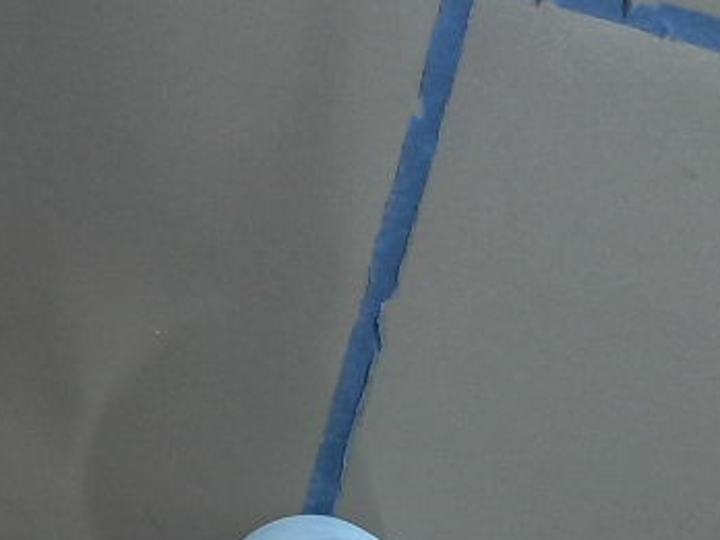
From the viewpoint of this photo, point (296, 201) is 28.1 cm away.
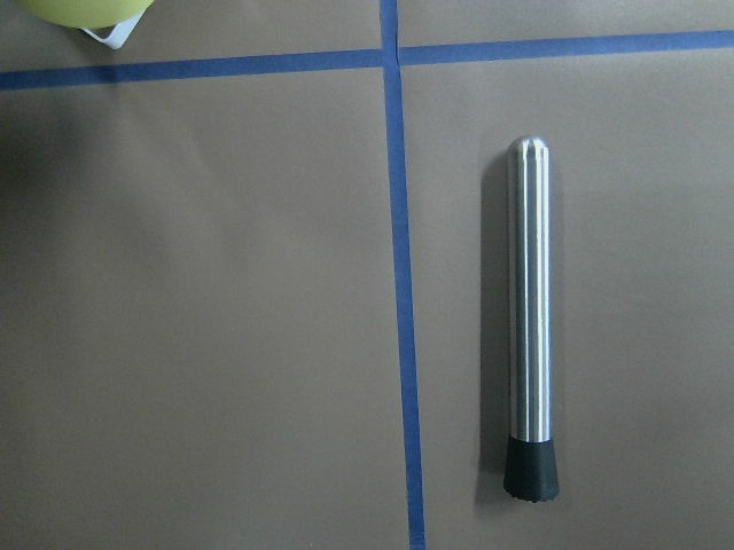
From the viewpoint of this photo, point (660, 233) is 31.9 cm away.
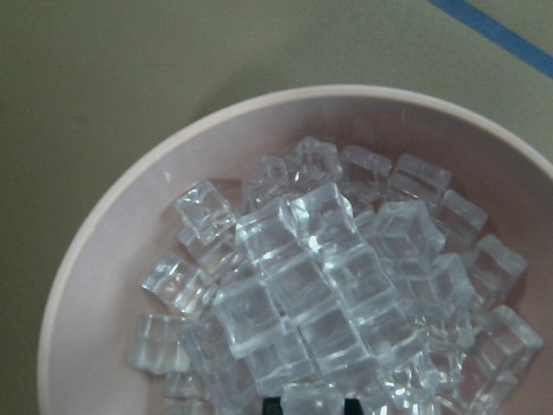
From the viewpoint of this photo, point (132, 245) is 16.2 cm away.
